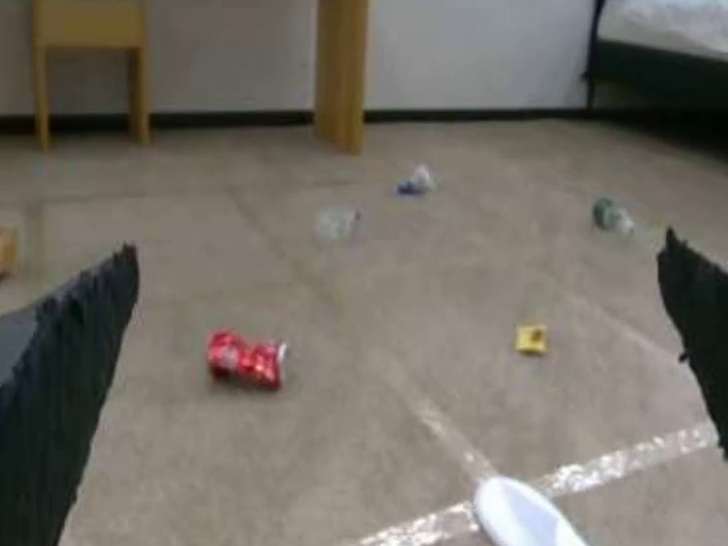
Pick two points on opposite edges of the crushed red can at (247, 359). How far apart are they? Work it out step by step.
Actual span ≈ 12.2 cm
Edges: (208, 351), (281, 366)
Span in pixels = √((281 − 208)² + (366 − 351)²) = 75 px
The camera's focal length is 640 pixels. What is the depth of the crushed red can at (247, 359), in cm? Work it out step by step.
Distance = focal length × actual span / span in pixels = 640 × 12.2 / 75 = 104.1 cm
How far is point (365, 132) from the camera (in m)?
2.746
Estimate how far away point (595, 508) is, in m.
0.870
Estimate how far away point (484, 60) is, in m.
3.127
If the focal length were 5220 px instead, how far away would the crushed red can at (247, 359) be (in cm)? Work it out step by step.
Distance = focal length × actual span / span in pixels = 5220 × 12.2 / 75 = 849.1 cm
